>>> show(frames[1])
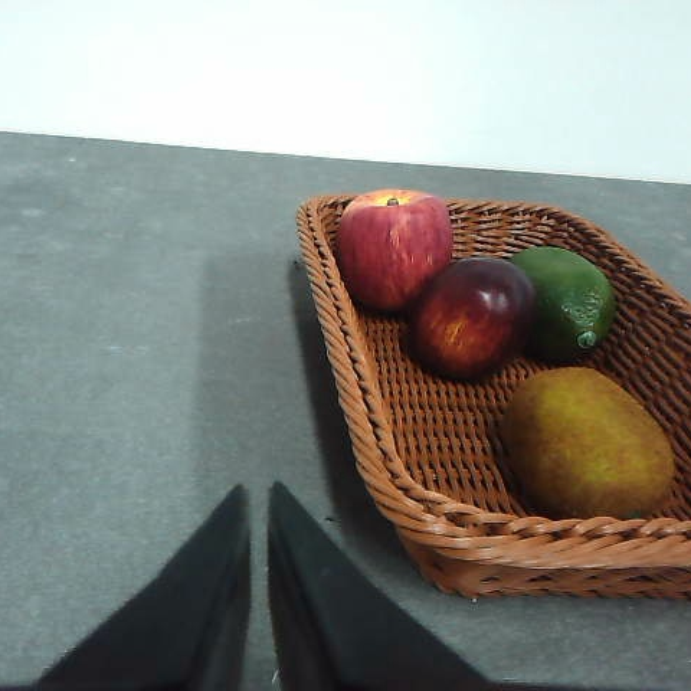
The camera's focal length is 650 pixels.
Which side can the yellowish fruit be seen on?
right
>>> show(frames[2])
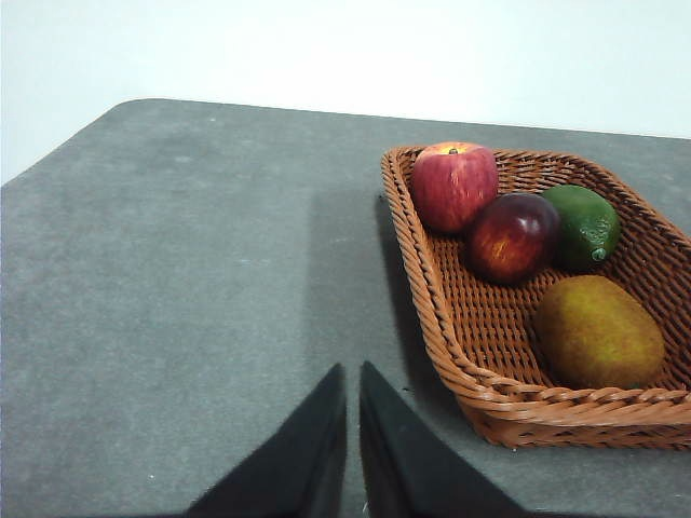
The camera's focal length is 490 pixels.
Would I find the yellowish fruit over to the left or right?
right
